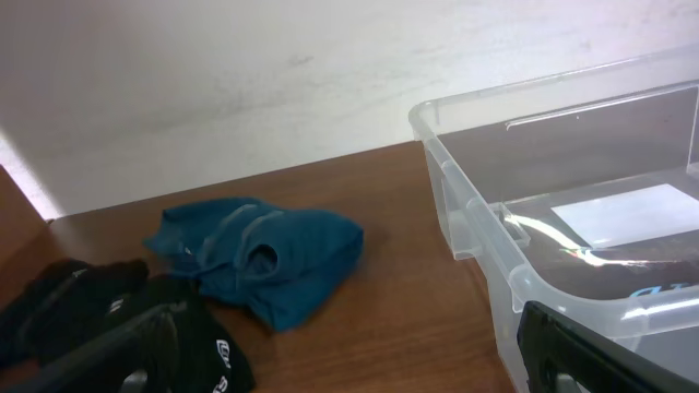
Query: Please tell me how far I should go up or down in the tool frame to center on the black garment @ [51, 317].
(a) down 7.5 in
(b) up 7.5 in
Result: (a) down 7.5 in
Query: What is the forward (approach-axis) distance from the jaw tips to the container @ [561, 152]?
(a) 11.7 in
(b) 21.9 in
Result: (a) 11.7 in
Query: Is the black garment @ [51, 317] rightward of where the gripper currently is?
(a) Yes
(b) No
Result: (b) No
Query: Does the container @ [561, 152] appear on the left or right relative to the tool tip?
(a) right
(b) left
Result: (a) right
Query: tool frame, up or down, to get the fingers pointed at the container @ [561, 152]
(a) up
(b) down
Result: (b) down
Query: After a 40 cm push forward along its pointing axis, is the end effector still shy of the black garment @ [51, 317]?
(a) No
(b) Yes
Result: (a) No
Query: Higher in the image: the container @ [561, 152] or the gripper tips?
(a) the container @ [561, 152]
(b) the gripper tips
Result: (a) the container @ [561, 152]
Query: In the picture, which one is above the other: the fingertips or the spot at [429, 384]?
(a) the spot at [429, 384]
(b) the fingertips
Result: (b) the fingertips
